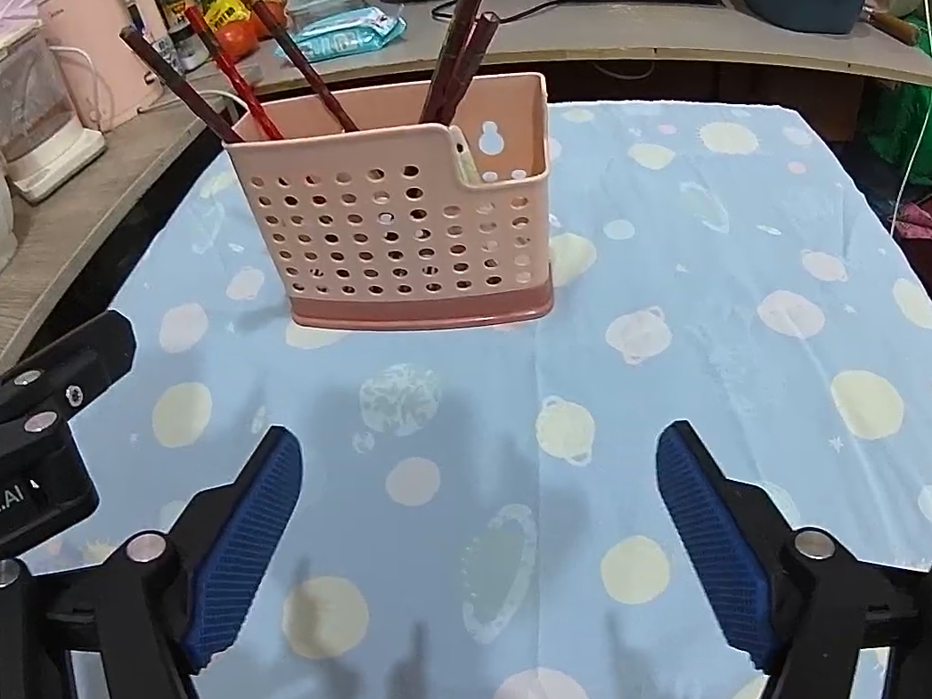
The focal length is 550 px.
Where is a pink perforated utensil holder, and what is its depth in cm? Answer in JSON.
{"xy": [374, 225], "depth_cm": 31.4}
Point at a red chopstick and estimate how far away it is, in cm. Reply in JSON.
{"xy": [245, 93], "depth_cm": 31.2}
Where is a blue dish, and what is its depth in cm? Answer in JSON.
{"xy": [789, 0], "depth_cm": 63.0}
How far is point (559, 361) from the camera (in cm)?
33.3
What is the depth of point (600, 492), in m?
0.269
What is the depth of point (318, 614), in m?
0.237
